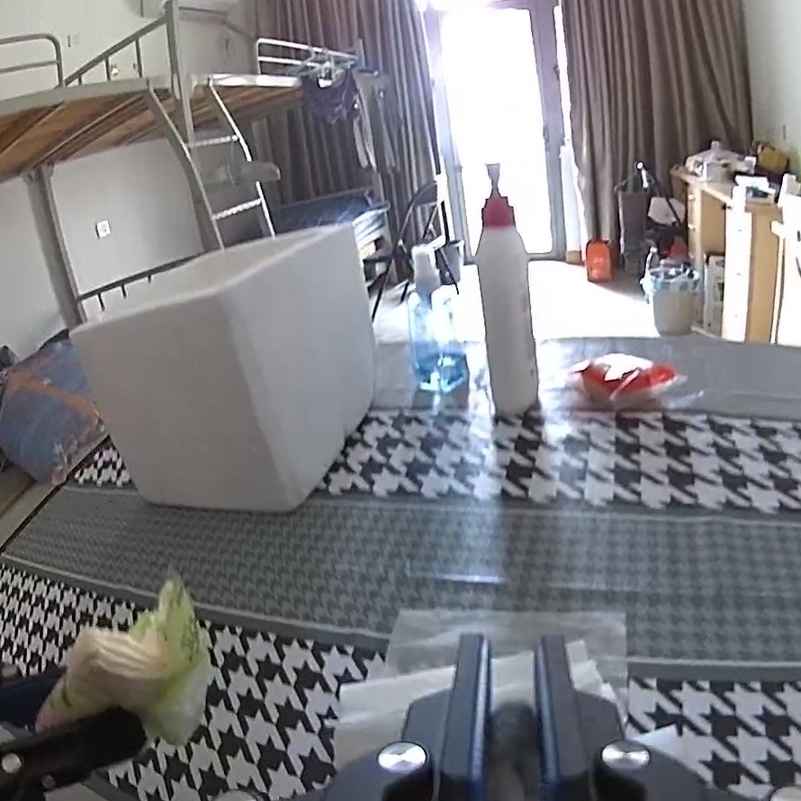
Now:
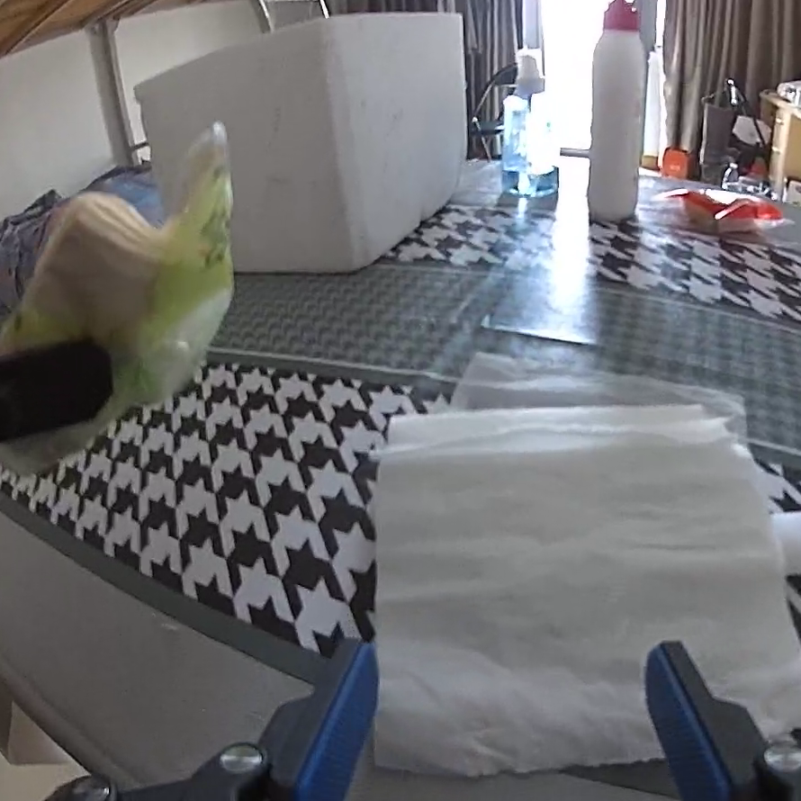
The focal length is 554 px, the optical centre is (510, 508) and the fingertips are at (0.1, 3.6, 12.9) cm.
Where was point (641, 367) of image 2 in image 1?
[538, 601]
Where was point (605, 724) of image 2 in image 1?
out of view
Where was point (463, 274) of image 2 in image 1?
[384, 507]
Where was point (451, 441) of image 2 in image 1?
[387, 710]
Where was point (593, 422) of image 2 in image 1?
[494, 679]
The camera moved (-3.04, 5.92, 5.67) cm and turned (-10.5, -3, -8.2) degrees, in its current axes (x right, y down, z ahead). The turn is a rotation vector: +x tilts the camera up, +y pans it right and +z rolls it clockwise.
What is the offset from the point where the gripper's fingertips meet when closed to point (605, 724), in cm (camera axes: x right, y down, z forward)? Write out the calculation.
In image 1: out of view, so can't triangulate
Depth by eye ≈ 12.5 cm
Right of the camera ≈ 2.3 cm
Down from the camera ≈ 5.2 cm
From the fingertips = (right, down, depth) - fingertips = (2.3, 5.2, 12.5) - (0.1, 3.6, 12.9) = (2.2, 1.6, -0.4) cm
Between the fingers? maybe
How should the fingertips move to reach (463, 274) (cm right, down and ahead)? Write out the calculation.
In image 1: (384, 507)
Lens distortion: too large to triangulate
Depth by eye ≈ 29.7 cm
Right of the camera ≈ -2.7 cm
Down from the camera ≈ -13.5 cm
From the fingertips = (right, down, depth) - fingertips = (-2.7, -13.5, 29.7) - (0.1, 3.6, 12.9) = (-2.8, -17.1, 16.8) cm
Between the fingers? no
